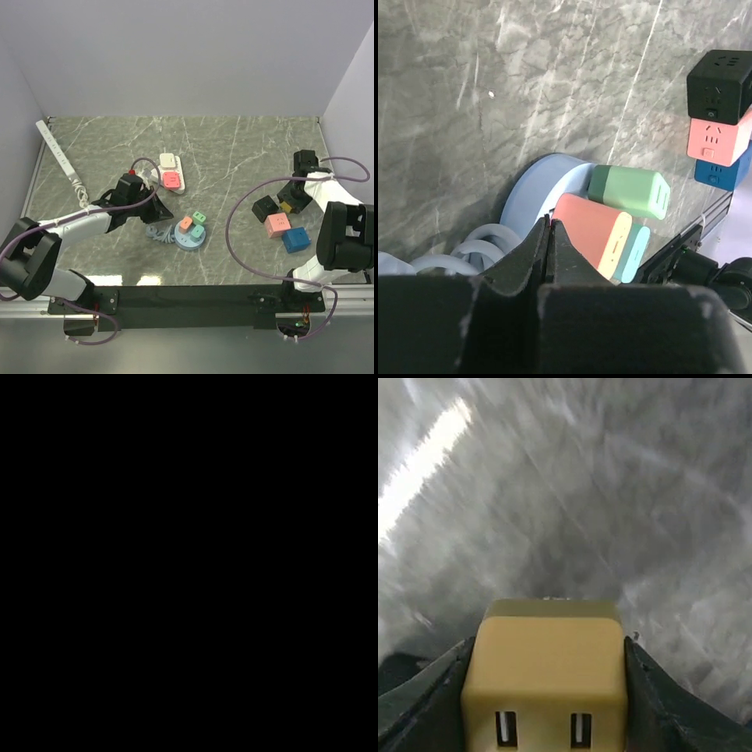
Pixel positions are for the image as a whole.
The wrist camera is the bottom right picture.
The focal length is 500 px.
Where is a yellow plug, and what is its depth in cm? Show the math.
Position in the image: (544, 683)
Opposite edges: (465, 682), (626, 685)
Size in the image = sqrt((626 - 465)^2 + (685 - 682)^2) = 161 px
True size: about 3.6 cm
Depth = focal length * true size / size in the image = 500 * 3.6 / 161 = 11.2 cm
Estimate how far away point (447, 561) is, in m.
0.172
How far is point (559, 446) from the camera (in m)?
0.149
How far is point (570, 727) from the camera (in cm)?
11.4
